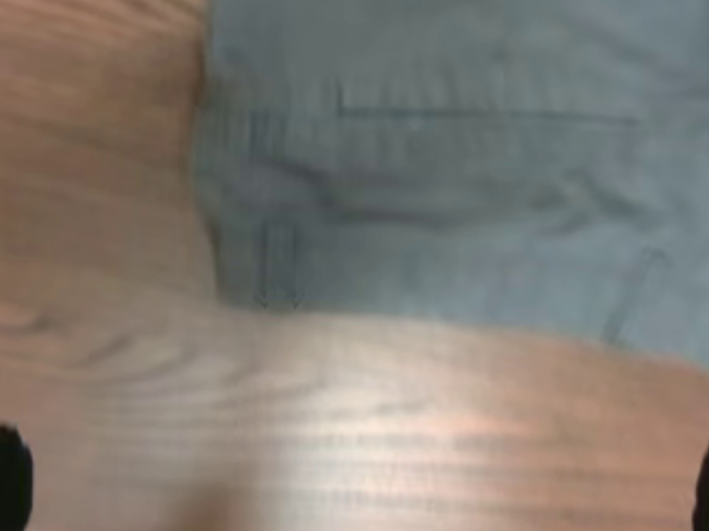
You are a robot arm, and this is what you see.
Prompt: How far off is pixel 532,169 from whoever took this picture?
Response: about 0.301 m

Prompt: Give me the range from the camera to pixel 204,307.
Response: about 0.327 m

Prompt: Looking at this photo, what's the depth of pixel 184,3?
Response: about 0.281 m

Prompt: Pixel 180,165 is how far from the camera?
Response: about 0.305 m

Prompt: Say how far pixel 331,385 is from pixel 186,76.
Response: about 0.156 m

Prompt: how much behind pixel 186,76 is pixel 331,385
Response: about 0.048 m

